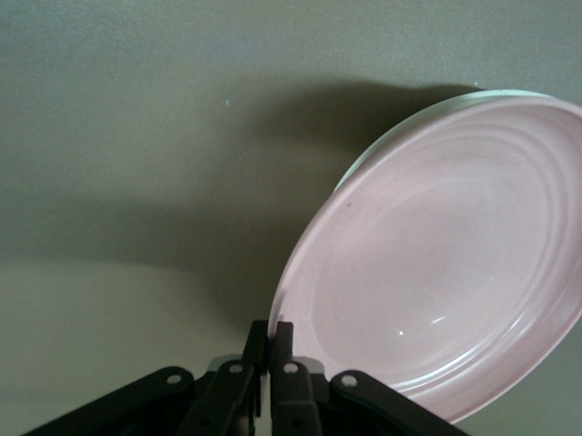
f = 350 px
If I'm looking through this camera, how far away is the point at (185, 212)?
Looks like 21.1 cm.
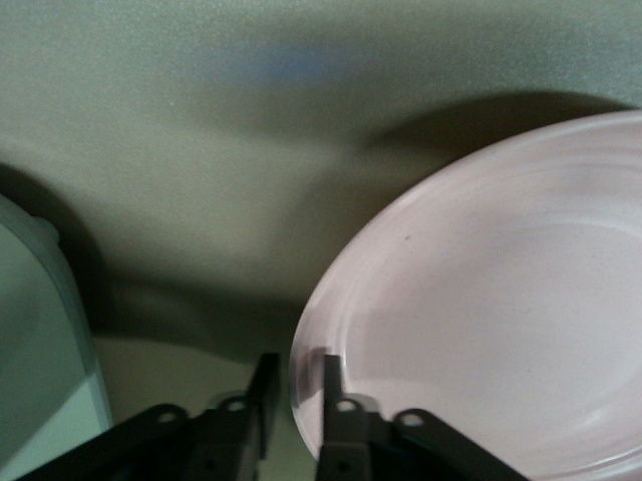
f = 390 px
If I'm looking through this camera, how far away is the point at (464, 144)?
Looks like 12.6 cm.
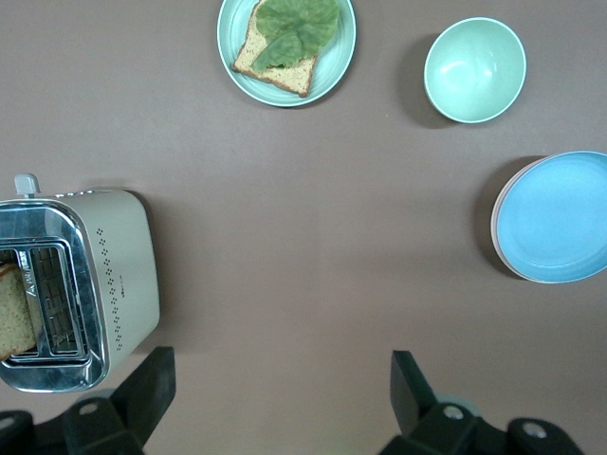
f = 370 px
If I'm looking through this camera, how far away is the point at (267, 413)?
Looks like 65.8 cm.
